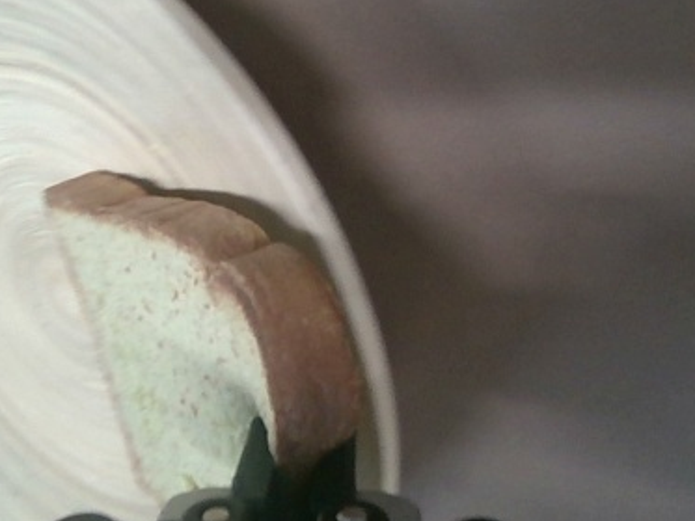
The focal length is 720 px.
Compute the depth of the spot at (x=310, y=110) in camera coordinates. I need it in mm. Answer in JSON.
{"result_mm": 208}

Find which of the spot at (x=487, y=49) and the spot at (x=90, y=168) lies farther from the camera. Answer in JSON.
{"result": "spot at (x=90, y=168)"}

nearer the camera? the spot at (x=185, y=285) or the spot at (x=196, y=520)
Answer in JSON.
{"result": "spot at (x=196, y=520)"}

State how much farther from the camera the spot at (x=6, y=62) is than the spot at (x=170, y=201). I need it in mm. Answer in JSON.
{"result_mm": 42}

